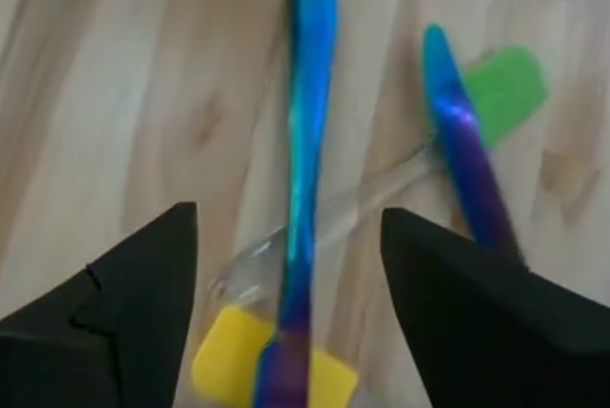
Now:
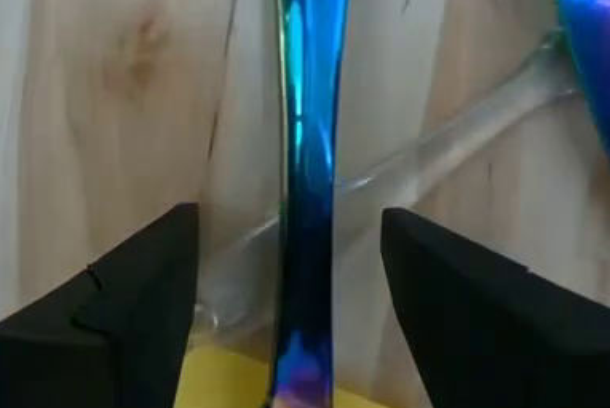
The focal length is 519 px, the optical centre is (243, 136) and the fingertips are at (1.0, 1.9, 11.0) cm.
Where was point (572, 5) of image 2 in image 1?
[441, 121]
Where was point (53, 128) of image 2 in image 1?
[150, 168]
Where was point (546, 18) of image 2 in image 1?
[428, 126]
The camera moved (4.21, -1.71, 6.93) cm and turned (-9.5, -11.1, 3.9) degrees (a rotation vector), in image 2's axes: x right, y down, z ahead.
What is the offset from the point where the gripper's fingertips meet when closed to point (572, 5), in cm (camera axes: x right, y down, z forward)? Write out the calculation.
In image 1: (441, 121)
Lens distortion: small
Without the rotation = (441, 121) rotated by (9.5, 11.1, -3.9) degrees = (569, 8)
Parallax in x = 569 - 572 = -3 px, too small to triangulate
Depth ≈ 10.5 cm
Right of the camera = (x - centre x) * depth / focal length = (572 - 243) * 10.5 / 519 = 6.7 cm
Down from the camera = (y - centre y) * depth / focal length = (5 - 136) * 10.5 / 519 = -2.7 cm
From the fingertips = (right, down, depth) - fingertips = (6.7, -2.7, 10.5) - (1.0, 1.9, 11.0) = (5.7, -4.6, -0.5) cm
Is that point where the fingertips would close? no
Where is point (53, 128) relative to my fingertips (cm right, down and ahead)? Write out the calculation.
In image 1: (150, 168)
Lens distortion: small
Without the rotation = (150, 168) rotated by (9.5, 11.1, -3.9) degrees = (251, 84)
Parallax in x = 251 - 53 = 198 px
Pixels from centre = 251 - 243 = 8 px
Depth = (focal length * move right - pixels from centre * move ahead) / parallax = (519 * 4.21 - 8 * 6.93) / 198 = (2184.99 - 55.44) / 198 = 2129.55 / 198 = 10.8 cm
Right of the camera = (x - centre x) * depth / focal length = (53 - 243) * 10.8 / 519 = -4.0 cm
Down from the camera = (y - centre y) * depth / focal length = (128 - 136) * 10.8 / 519 = -0.2 cm
From the fingertips = (right, down, depth) - fingertips = (-4.0, -0.2, 10.8) - (1.0, 1.9, 11.0) = (-5.0, -2.1, -0.2) cm
Is that point where the fingertips would close? no
